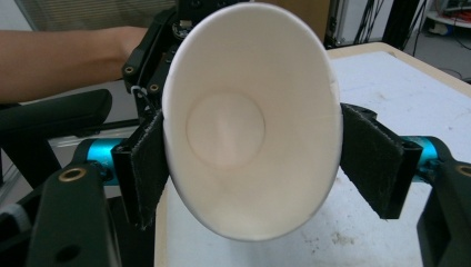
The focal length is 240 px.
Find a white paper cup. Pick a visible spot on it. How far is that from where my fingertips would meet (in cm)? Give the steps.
Where the fingertips would meet: at (254, 147), depth ~ 11.2 cm
White paper cup: at (252, 126), depth ~ 15.1 cm
Ahead = object depth - fingertip depth = 15.1 - 11.2 = 3.9 cm
Right of the fingertips ~ 0.2 cm
Down from the fingertips ~ -1.1 cm
Distance = sqrt(ahead**2 + right**2 + down**2) = sqrt(3.9**2 + 0.2**2 + (-1.1)**2) = 4.1 cm
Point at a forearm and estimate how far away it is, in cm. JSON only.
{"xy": [61, 47], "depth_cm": 26.9}
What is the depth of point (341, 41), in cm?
192.8
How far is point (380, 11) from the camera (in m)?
1.246
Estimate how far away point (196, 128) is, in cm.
14.4
